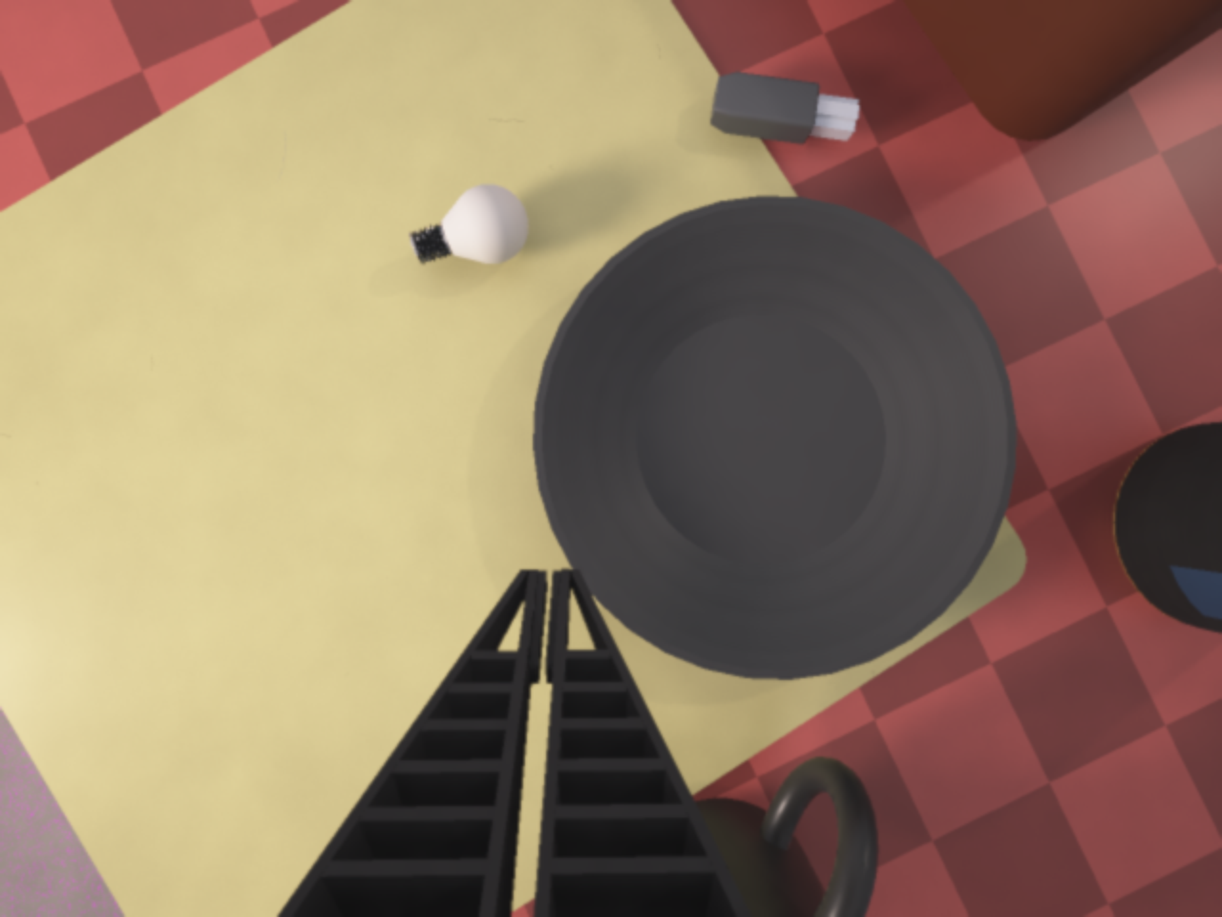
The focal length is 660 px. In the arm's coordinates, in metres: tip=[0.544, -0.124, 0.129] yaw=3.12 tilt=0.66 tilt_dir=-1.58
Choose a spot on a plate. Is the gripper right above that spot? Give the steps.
Plate: at (774, 438)
Spot straight below the gripper: (573, 539)
Error right in the image ≈ 0.071 m
Error up in the image ≈ 0.035 m
Image right, in the arm's axes = (cos(yaw), sin(yaw)) = (cos(3.12), sin(3.12)) = (-1.000, 0.022)
Image up, in the arm's axes = (-sin(yaw), cos(yaw)) = (-0.022, -1.000)
Move = error right * image right + error up * image up = 0.071 * (-1.000, 0.022) + 0.035 * (-0.022, -1.000) = (-0.072, -0.033) m
Goal = tip + move = (0.544, -0.124) + (-0.072, -0.033) = (0.472, -0.157) m
Length of the move = sqrt((-0.072)^2 + (-0.033)^2) = 0.079 m
Lined up (within 0.02 m)? 0.079 >= 0.02, so no
